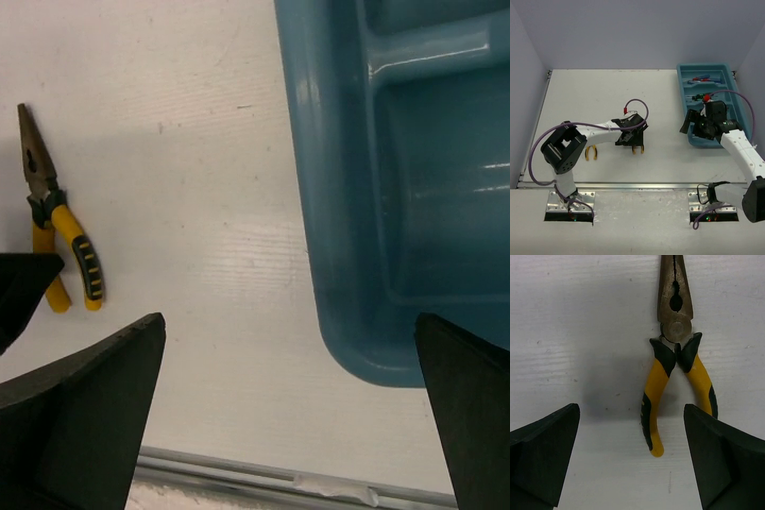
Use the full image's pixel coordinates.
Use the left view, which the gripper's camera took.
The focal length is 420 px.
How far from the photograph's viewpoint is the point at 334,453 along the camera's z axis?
30.7 centimetres

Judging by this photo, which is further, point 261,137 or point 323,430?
point 323,430

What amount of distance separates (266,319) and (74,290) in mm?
170

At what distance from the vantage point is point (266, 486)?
13.47 inches

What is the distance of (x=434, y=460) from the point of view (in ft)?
0.907

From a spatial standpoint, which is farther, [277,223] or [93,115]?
[93,115]

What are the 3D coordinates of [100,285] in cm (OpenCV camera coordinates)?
(-12.1, 2.4, 33.9)

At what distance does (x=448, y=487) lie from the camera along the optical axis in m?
0.278

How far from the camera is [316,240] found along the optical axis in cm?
16.9

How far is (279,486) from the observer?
0.337 meters

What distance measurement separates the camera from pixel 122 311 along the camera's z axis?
0.345 meters

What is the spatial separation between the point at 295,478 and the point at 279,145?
256 millimetres

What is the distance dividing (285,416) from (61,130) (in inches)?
10.63

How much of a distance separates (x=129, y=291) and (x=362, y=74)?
0.792ft

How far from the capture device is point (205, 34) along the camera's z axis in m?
0.257

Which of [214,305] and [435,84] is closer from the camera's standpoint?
[435,84]

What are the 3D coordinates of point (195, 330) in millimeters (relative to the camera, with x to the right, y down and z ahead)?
(-45, 58, 322)
